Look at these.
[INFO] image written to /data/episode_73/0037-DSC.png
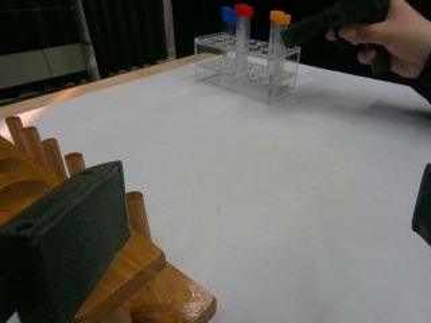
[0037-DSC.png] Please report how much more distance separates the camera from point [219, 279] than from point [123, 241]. 108 mm.
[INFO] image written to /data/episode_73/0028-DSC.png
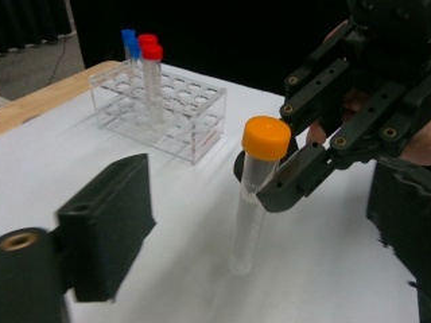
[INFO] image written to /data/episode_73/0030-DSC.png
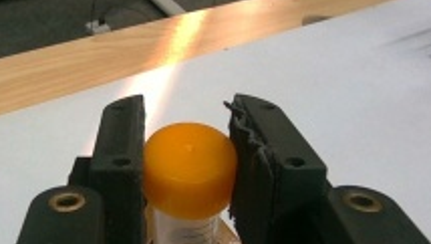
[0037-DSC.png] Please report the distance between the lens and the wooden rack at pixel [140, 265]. 109 mm.
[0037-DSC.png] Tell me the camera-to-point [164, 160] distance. 317 mm.
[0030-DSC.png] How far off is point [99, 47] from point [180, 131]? 319 mm.
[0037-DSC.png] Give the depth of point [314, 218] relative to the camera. 240 mm.
